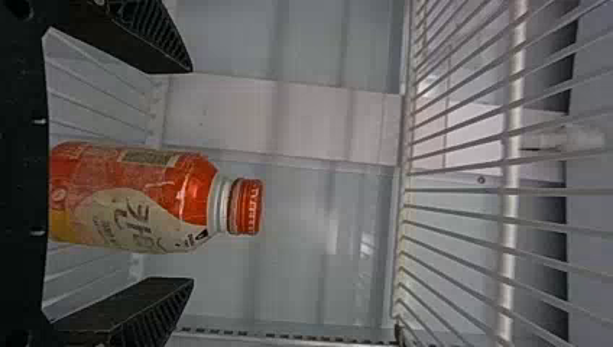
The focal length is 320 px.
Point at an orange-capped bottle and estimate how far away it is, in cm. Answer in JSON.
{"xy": [140, 200], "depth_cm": 17.5}
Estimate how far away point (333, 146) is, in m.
0.352
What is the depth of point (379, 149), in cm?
35.4
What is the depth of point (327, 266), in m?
0.365
